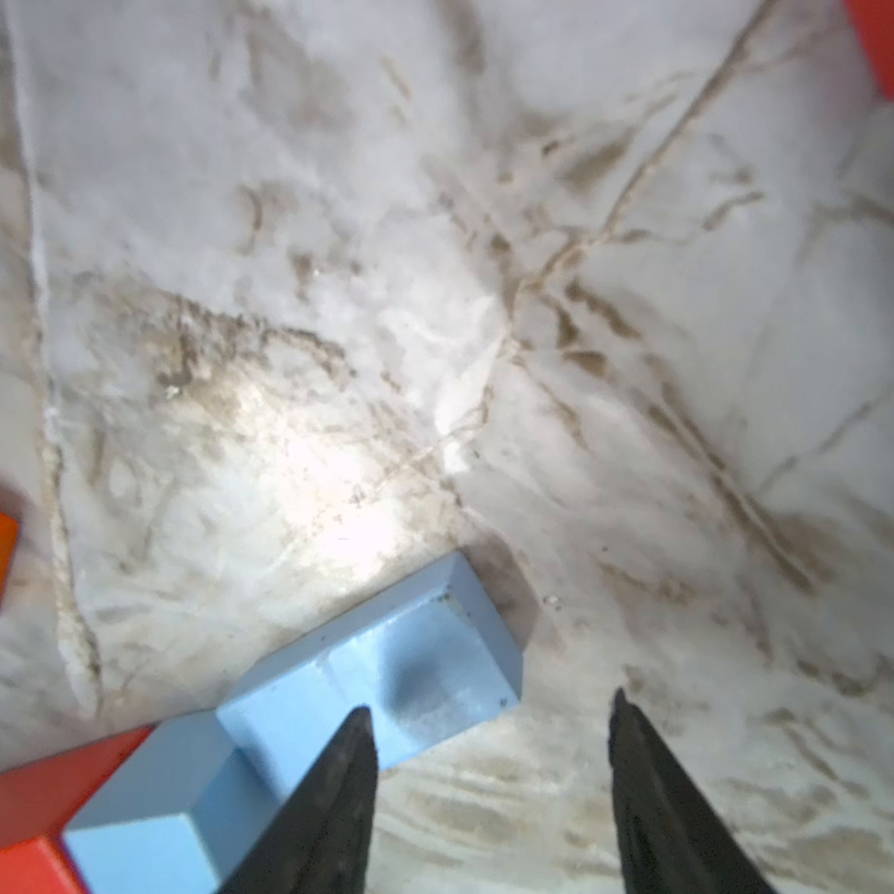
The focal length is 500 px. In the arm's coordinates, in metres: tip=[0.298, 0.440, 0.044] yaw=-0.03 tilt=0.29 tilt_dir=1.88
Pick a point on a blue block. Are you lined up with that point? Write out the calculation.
Blue block: at (418, 657)
Where the gripper would land: (502, 712)
Error right in the image ~ -0.016 m
Error up in the image ~ 0.011 m
Image right, in the arm's axes = (cos(yaw), sin(yaw)) = (cos(-0.03), sin(-0.03)) = (1.000, -0.030)
Image up, in the arm's axes = (-sin(yaw), cos(yaw)) = (0.030, 1.000)
Move = error right * image right + error up * image up = -0.016 * (1.000, -0.030) + 0.011 * (0.030, 1.000) = (-0.016, 0.011) m
Goal = tip + move = (0.298, 0.440) + (-0.016, 0.011) = (0.282, 0.451) m
Distance to move = sqrt((-0.016)**2 + 0.011**2) = 0.019 m
Lined up (within 0.02 m)? 0.019 < 0.02, so yes
